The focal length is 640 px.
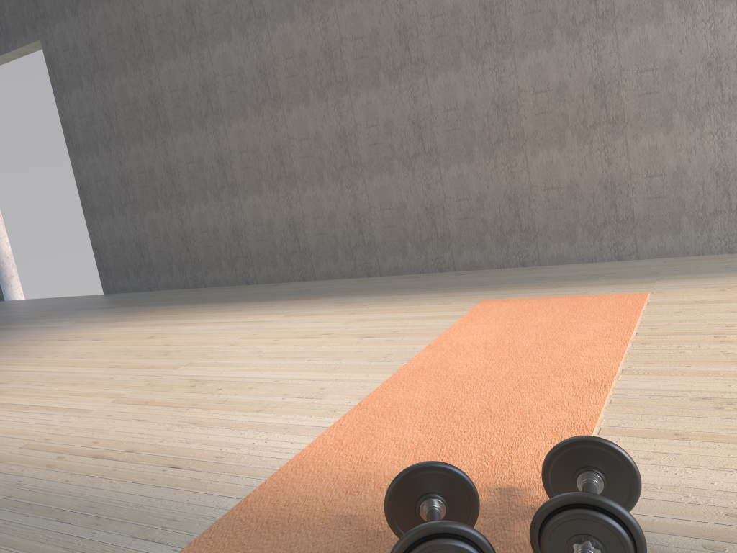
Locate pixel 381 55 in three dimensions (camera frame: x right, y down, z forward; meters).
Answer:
(0.07, -1.27, 3.65)

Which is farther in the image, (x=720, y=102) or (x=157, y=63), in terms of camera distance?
(x=157, y=63)

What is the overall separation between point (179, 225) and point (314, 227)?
1.20 meters

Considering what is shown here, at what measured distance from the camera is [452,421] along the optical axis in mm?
1731

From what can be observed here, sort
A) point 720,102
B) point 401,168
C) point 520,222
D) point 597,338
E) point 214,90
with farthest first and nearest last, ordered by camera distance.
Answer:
point 214,90 > point 401,168 > point 520,222 > point 720,102 > point 597,338

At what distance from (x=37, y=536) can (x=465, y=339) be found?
1522mm

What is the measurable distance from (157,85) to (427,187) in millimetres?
2165

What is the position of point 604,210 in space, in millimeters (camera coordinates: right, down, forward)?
(1212, -337, 3271)

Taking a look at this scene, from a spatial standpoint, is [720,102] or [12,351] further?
[12,351]

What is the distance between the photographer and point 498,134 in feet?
11.3

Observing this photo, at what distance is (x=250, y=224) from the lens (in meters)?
4.40

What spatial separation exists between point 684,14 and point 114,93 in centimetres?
379

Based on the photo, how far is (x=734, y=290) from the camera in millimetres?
2467

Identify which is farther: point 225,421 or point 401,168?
point 401,168

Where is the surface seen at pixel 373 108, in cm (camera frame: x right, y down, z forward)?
(3, -99, 375)

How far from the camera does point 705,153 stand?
299cm

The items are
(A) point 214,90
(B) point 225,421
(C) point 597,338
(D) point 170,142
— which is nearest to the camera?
(B) point 225,421

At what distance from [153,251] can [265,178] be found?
1279 mm

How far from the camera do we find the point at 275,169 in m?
4.19

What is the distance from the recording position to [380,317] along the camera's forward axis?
2983 millimetres

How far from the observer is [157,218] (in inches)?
190

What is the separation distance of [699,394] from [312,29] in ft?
10.0

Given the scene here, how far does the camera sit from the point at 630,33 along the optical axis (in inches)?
119
